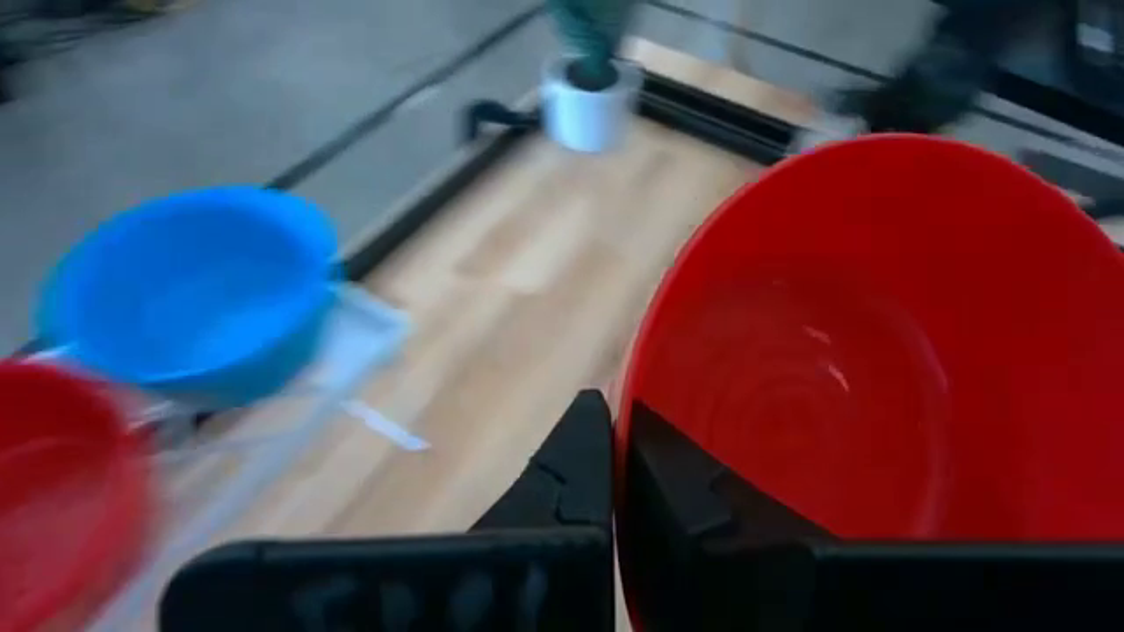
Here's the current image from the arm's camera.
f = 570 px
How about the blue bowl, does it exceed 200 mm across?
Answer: Nope
